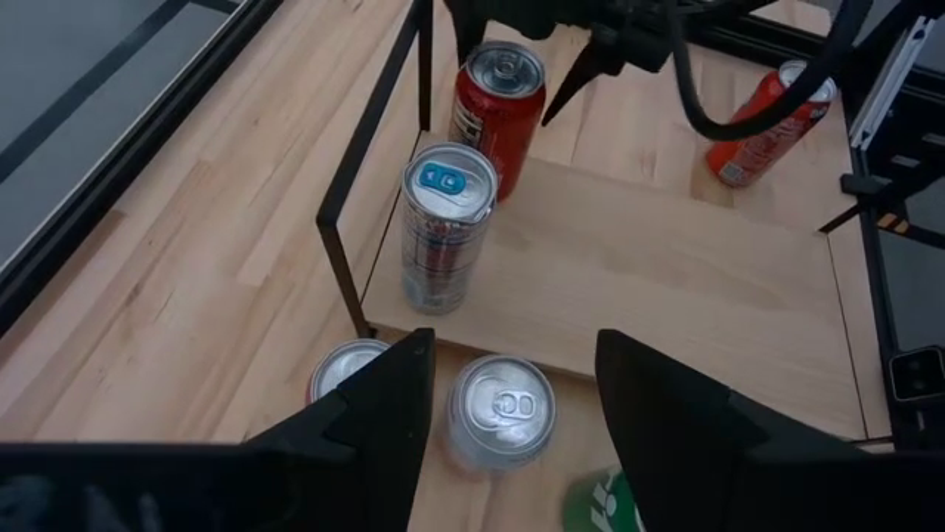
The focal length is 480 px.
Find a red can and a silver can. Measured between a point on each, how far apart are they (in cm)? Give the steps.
Red can: pixel (499, 79), depth ≈ 32.2 cm
Silver can: pixel (451, 179), depth ≈ 26.3 cm
Gap across the image ≈ 8.5 cm
Depth gap = 32.2 - 26.3 = 5.9 cm
Distance = √(gap across the image² + depth gap²) = √(8.5² + 5.9²) = 10.3 cm
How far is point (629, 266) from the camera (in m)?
0.414
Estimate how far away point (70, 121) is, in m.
1.473
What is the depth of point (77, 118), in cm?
148.5
